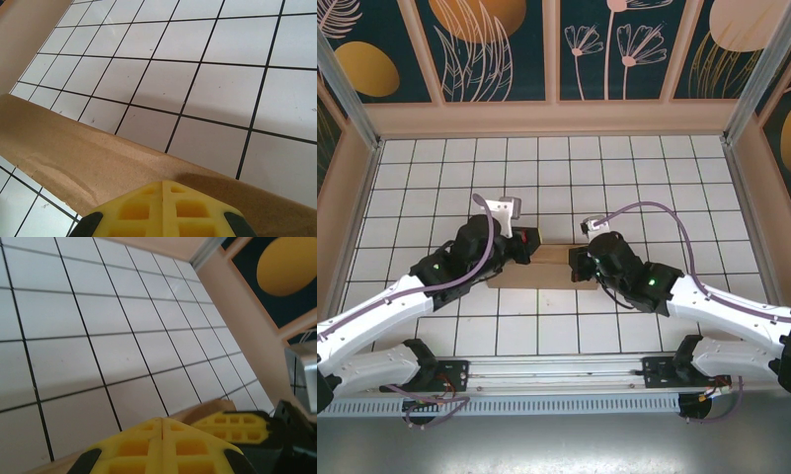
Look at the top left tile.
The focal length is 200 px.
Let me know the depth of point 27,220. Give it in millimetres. about 323 millimetres
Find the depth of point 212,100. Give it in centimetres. about 28.8 centimetres
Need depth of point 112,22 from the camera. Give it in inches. about 19.1 inches
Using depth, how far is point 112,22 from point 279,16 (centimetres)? about 36.3 centimetres
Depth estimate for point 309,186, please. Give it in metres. about 0.203 metres
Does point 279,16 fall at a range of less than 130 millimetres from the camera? no
